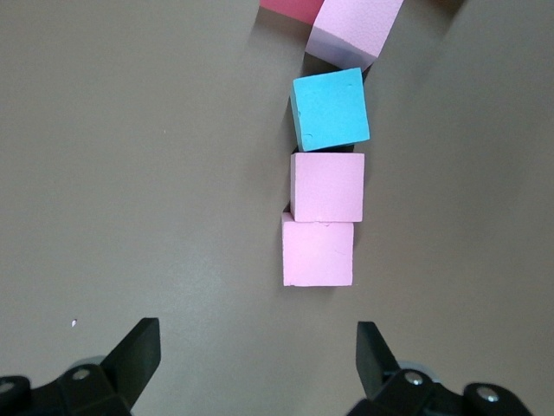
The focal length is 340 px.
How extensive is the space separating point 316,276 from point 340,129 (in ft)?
0.434

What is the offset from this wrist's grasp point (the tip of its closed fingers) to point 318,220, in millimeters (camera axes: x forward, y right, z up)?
(133, 44, 54)

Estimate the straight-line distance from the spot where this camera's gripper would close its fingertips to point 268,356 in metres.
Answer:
0.242

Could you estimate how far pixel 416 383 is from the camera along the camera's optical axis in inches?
4.01

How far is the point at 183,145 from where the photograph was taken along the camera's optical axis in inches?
13.65

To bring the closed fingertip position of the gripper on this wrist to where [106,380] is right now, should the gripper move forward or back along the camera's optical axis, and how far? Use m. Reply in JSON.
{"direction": "back", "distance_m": 0.062}

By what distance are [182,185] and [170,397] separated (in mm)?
247

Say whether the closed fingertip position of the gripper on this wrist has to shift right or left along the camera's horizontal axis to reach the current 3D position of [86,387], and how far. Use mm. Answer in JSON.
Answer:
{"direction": "left", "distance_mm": 46}

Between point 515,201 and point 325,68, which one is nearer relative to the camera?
point 325,68

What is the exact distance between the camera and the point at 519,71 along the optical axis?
1.127 ft

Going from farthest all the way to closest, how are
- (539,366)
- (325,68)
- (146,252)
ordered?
(539,366) → (146,252) → (325,68)

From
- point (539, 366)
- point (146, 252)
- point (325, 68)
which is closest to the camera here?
point (325, 68)

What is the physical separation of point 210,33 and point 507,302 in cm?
43.4

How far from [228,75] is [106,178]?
0.547 ft

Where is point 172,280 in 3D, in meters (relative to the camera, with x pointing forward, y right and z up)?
(0.367, -0.117, -0.075)

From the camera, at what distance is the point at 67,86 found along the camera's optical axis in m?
0.336

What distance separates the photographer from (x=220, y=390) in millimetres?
387

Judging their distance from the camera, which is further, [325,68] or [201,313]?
[201,313]

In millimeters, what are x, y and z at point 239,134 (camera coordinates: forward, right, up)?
(347, -42, 79)

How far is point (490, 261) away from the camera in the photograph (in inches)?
14.64

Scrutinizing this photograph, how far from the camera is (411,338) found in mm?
383

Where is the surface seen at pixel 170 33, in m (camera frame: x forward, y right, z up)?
(0.331, -0.109, 0.177)

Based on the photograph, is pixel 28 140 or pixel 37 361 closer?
pixel 28 140

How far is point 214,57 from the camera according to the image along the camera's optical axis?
0.335 m

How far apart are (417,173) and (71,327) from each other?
1.366 feet

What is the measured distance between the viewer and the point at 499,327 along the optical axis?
15.09 inches

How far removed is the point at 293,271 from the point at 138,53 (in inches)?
10.39
